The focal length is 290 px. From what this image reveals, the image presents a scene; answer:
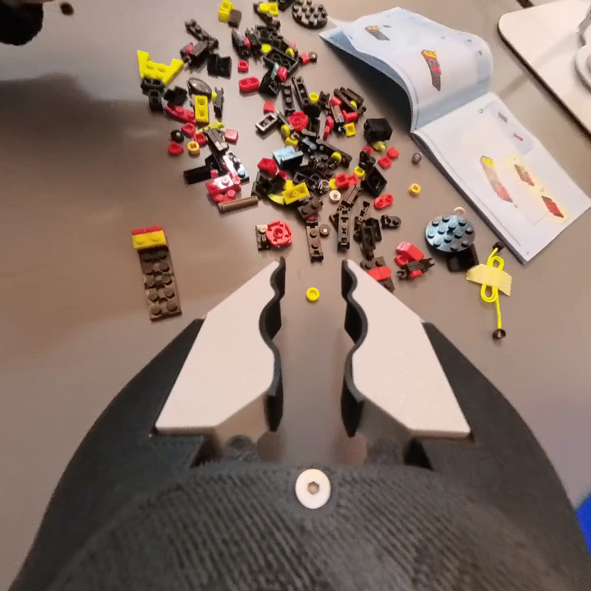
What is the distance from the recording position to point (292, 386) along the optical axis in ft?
0.538

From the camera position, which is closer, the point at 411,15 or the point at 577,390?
the point at 577,390

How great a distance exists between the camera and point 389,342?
0.084 metres

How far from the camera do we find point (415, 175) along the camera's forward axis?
0.216 metres

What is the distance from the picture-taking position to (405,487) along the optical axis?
5.0cm

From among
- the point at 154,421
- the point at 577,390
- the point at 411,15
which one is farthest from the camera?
the point at 411,15

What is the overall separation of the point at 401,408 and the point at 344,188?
173 millimetres

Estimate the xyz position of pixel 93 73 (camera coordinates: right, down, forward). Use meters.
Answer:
(-0.138, -0.154, 0.207)

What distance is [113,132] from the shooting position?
196 millimetres

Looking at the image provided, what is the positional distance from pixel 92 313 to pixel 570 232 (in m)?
0.340

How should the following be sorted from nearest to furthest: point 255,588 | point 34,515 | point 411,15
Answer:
1. point 255,588
2. point 34,515
3. point 411,15

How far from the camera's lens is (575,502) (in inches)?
6.35

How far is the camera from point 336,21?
0.251m

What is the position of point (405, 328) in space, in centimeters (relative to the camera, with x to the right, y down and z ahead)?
(3.5, 1.0, 8.9)

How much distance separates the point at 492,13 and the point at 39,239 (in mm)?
462

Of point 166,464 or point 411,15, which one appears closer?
point 166,464

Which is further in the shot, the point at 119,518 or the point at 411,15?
the point at 411,15

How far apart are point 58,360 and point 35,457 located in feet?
0.141

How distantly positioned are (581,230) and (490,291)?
0.113m

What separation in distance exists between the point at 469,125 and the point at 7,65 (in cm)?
33.6

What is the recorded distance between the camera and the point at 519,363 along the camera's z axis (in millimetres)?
182

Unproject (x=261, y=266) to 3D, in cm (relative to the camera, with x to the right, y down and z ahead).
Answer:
(-2.0, -1.8, 18.2)

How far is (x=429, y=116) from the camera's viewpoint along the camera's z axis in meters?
0.225
